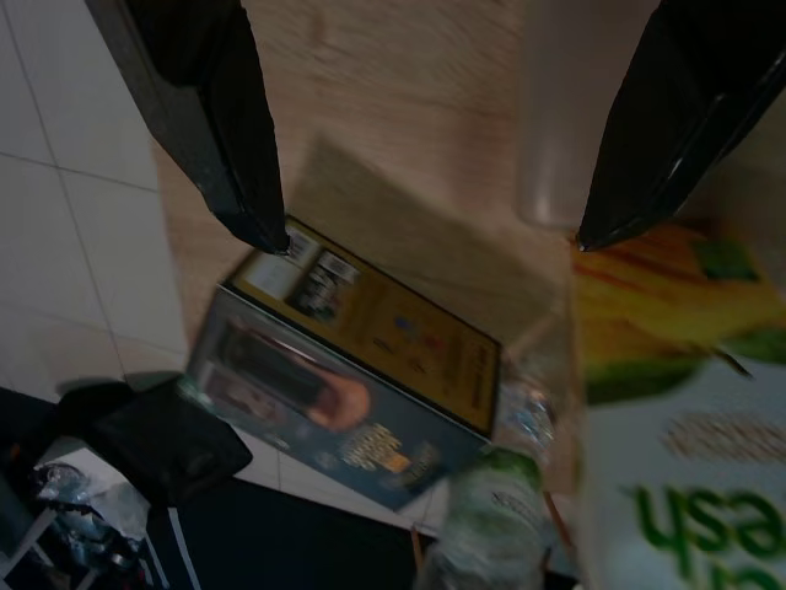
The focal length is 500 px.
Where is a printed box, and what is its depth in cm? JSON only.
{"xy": [357, 370], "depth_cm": 22.1}
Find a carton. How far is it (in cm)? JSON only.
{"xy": [669, 407], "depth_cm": 14.0}
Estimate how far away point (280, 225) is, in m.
0.105
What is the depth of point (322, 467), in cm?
26.4
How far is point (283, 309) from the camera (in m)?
0.221
